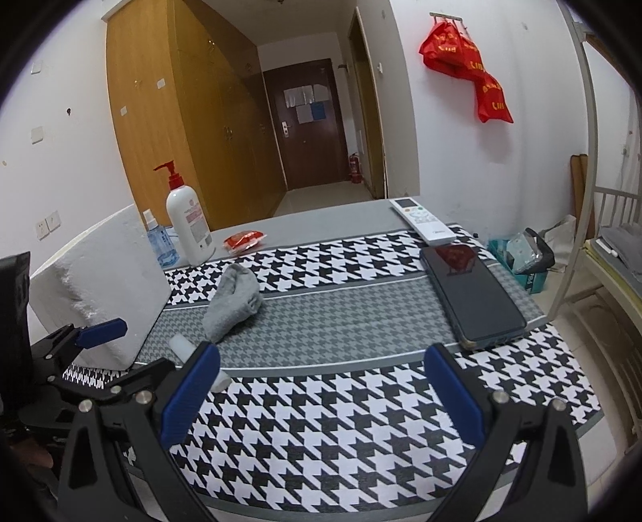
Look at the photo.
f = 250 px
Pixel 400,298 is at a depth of 25.4 centimetres.
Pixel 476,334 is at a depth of 17.7 centimetres.
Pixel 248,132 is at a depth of 219.5 centimetres.
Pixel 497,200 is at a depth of 117.2 centimetres.
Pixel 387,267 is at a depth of 30.6 centimetres.
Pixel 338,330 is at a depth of 23.4 centimetres.
